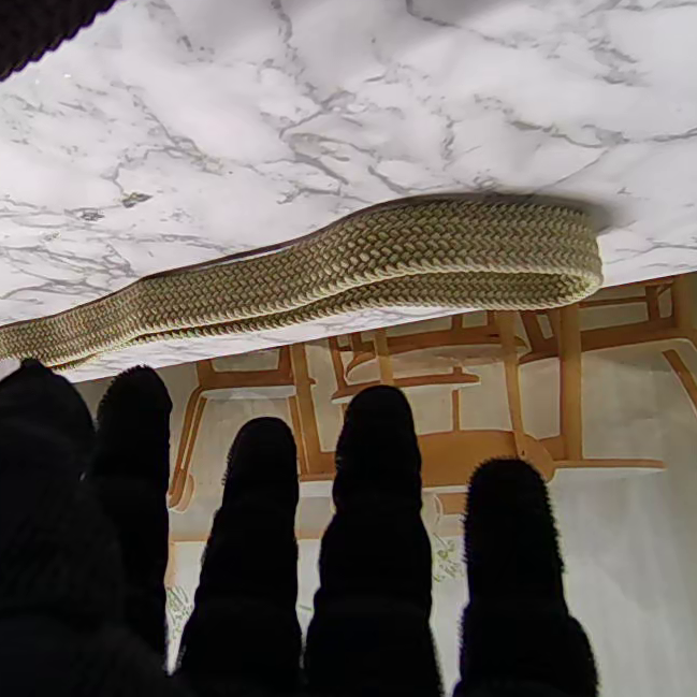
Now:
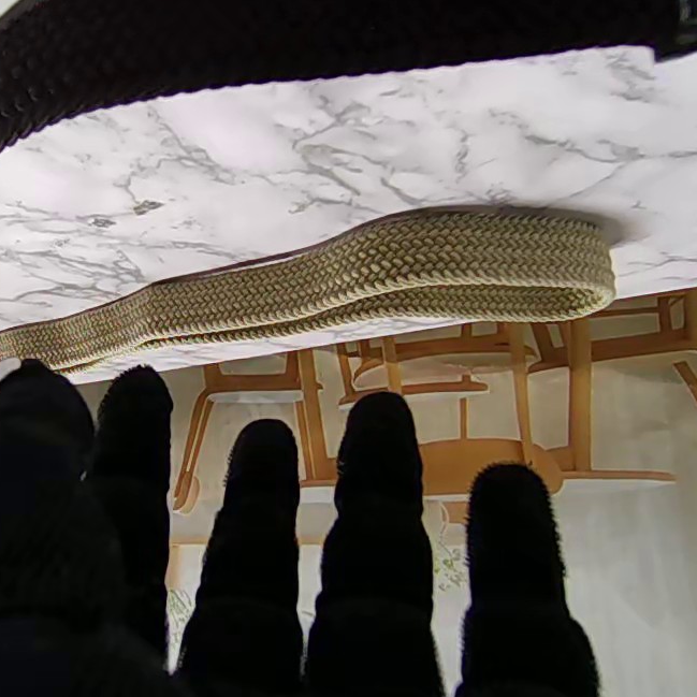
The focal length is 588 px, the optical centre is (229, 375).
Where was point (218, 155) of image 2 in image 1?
[205, 145]
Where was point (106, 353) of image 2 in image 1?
[98, 349]
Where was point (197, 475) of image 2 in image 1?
[191, 472]
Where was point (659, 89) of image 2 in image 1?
[642, 72]
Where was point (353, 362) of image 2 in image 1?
[345, 356]
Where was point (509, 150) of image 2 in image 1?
[495, 137]
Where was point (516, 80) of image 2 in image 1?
[499, 64]
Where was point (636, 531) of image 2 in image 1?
[628, 518]
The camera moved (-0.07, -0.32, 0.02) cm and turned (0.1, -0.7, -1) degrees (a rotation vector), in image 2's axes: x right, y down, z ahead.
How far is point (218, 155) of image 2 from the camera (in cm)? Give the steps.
Match in image 1: (205, 145)
Lens distortion: small
Without the rotation = (205, 145) rotated by (-0.1, 0.7, 1) degrees = (216, 146)
Shift in y = 146 - 155 = -9 px, too small to triangulate
Depth by eye ~ 20.4 cm
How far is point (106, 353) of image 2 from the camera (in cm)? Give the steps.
Match in image 1: (98, 349)
Lens distortion: small
Without the rotation = (98, 349) rotated by (-0.1, 0.7, 1) degrees = (106, 348)
Shift in y = 348 - 353 = -5 px, too small to triangulate
Depth by eye ~ 36.3 cm
